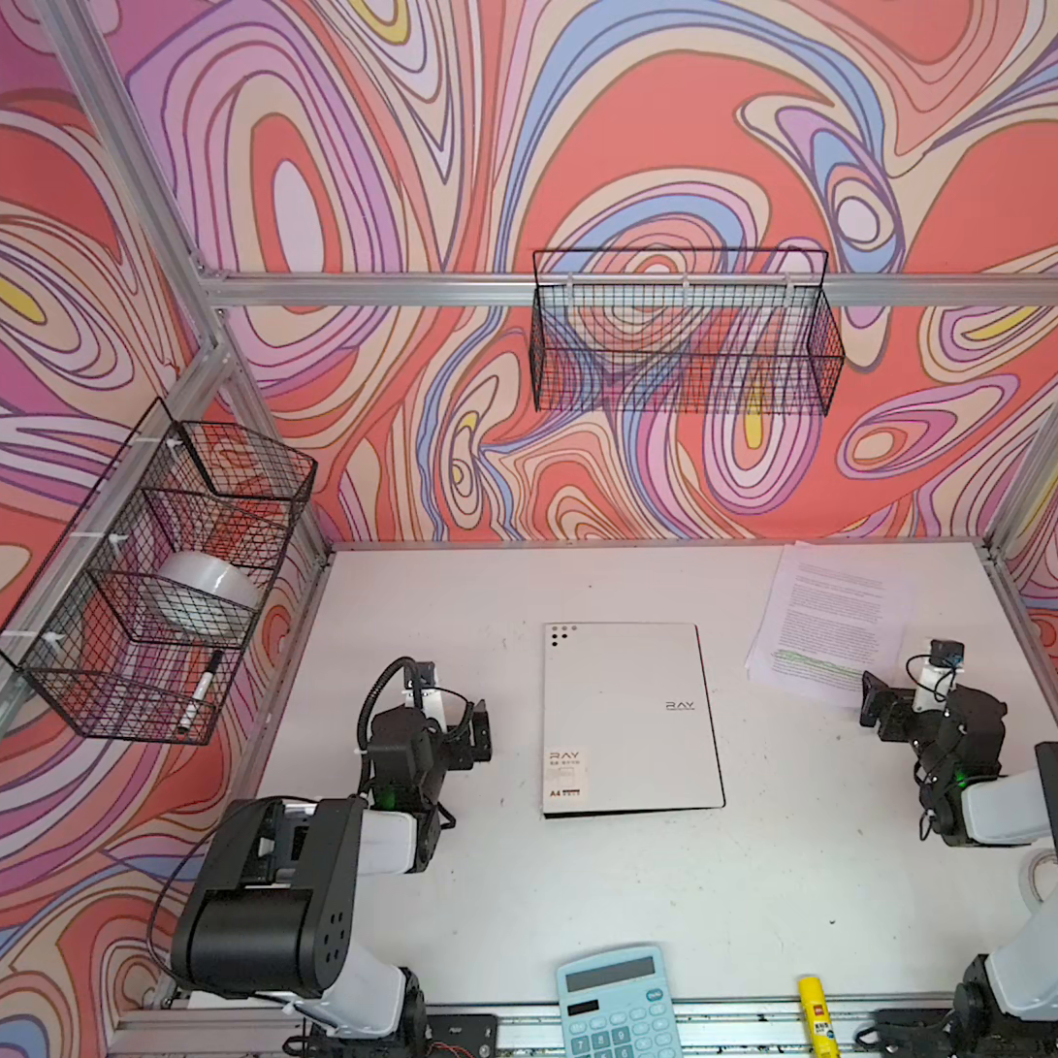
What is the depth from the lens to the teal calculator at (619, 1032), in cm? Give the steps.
True span ≈ 11.9 cm
Opposite edges: (563, 1040), (675, 1023)
Span in the image = sqrt((675 - 563)^2 + (1040 - 1023)^2) = 113 px
Focal length ≈ 710 px
Depth = focal length * true span / span in the image = 710 * 11.9 / 113 = 74.8 cm
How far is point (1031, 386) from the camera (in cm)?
106.8
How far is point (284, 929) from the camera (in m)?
0.448
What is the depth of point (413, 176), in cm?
84.6
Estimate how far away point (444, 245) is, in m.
0.906
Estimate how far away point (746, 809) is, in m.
0.927
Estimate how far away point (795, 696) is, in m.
1.061
